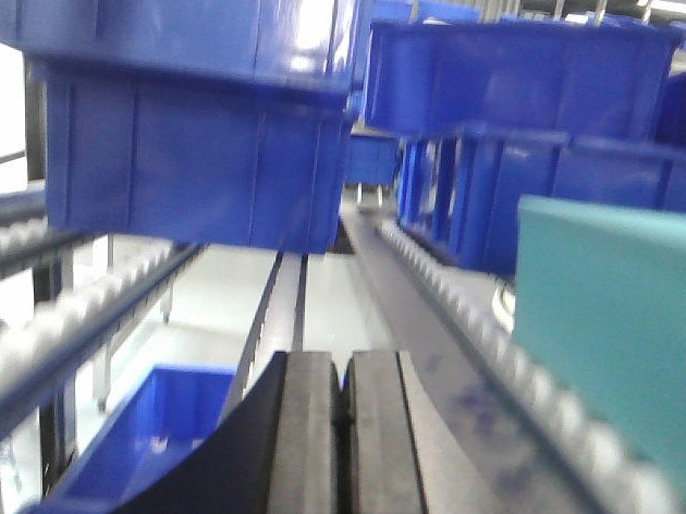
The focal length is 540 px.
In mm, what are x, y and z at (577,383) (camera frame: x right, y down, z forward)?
(137, 74, 326)

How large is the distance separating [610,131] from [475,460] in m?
0.716

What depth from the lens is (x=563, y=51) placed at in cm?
78.6

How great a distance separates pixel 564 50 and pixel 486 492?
84.0cm

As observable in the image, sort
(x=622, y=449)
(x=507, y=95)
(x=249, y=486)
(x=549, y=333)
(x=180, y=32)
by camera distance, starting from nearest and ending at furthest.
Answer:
1. (x=249, y=486)
2. (x=622, y=449)
3. (x=549, y=333)
4. (x=180, y=32)
5. (x=507, y=95)

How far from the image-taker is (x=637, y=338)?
0.266 meters

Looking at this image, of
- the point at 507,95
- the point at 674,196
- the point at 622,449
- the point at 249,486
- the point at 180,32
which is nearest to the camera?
the point at 249,486

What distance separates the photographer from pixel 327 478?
7.6cm

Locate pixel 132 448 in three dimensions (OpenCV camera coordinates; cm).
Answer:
(-44.7, 40.5, 116.4)

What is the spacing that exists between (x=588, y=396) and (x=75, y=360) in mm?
322

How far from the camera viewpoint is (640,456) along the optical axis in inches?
10.40

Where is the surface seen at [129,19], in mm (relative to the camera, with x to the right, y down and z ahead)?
(-193, -215, 477)

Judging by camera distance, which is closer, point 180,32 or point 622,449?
point 622,449

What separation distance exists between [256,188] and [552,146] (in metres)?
0.346

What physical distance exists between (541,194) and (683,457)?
44.2cm

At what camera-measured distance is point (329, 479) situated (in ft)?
0.247

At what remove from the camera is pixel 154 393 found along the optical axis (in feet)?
4.051

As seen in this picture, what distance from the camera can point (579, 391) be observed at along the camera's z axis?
32.3cm

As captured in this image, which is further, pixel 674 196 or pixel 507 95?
pixel 507 95

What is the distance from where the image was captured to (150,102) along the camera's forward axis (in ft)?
1.848

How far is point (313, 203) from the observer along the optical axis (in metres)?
0.609

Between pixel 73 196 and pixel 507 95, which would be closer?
pixel 73 196

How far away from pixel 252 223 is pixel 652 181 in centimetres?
46.9
